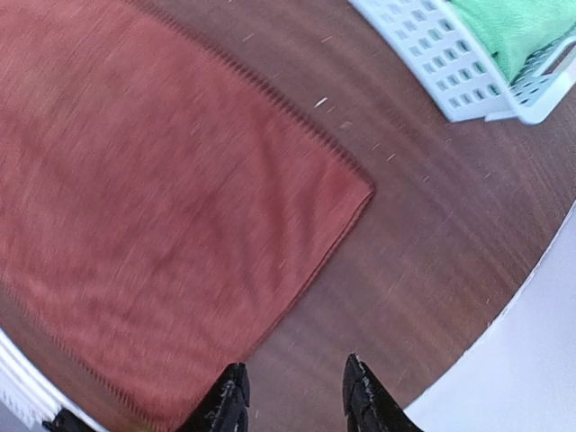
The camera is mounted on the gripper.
Give the sideways, vertical and forward/back distances from the fingertips to the green towel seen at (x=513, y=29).
A) 0.139 m right, 0.141 m down, 0.108 m forward
B) 0.139 m right, 0.141 m up, 0.108 m forward
C) 0.139 m left, 0.141 m down, 0.108 m forward
D) 0.139 m left, 0.141 m up, 0.108 m forward
-> B) 0.139 m right, 0.141 m up, 0.108 m forward
lateral delta fingertips to the basket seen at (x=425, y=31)
A) 0.077 m right
B) 0.077 m left
-> A) 0.077 m right
From the gripper's perspective, how far above or below its aim is the basket?
A) 0.128 m down
B) 0.128 m up
-> B) 0.128 m up
